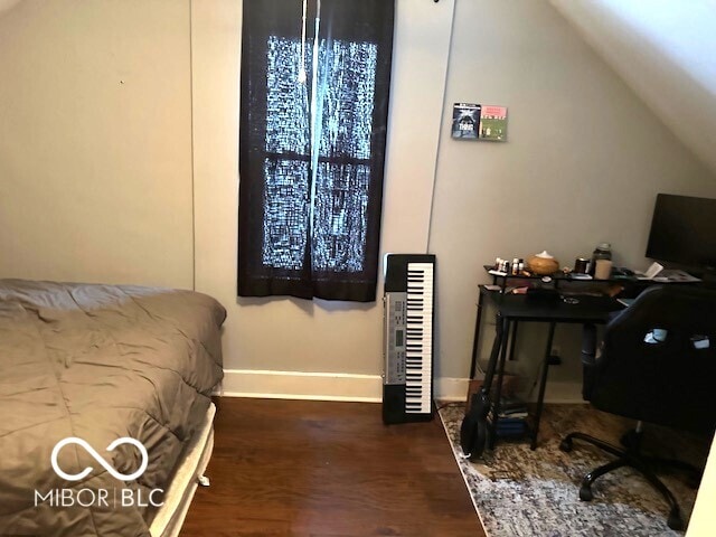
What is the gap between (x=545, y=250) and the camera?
9.51 ft

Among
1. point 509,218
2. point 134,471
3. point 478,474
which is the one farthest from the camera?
point 509,218

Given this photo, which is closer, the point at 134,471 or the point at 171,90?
the point at 134,471

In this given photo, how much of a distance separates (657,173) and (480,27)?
125 centimetres

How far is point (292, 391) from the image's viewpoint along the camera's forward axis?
3016 millimetres

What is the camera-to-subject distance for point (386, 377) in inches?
111

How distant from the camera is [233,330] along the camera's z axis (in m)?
2.94

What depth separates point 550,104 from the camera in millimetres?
2721

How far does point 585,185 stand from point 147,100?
7.79 ft

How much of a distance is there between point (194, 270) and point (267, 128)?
88 cm

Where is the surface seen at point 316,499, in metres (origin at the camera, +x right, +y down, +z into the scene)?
(-0.18, 0.98, 2.19)

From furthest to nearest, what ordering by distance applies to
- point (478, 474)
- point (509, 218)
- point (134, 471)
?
1. point (509, 218)
2. point (478, 474)
3. point (134, 471)

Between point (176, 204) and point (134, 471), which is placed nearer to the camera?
point (134, 471)

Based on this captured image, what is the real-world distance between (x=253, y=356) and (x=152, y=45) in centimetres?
173

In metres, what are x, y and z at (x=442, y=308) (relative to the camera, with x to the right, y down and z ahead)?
(0.49, 0.23, 2.96)

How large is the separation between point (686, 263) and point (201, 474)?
2.60 metres

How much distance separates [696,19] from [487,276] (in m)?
1.53

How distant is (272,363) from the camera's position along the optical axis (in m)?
2.99

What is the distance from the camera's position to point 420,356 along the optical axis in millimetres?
2850

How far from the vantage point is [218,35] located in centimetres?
255

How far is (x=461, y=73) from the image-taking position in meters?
2.66

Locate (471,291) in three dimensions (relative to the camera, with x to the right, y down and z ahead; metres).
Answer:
(0.65, 0.13, 2.94)

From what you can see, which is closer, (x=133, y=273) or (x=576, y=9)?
(x=576, y=9)
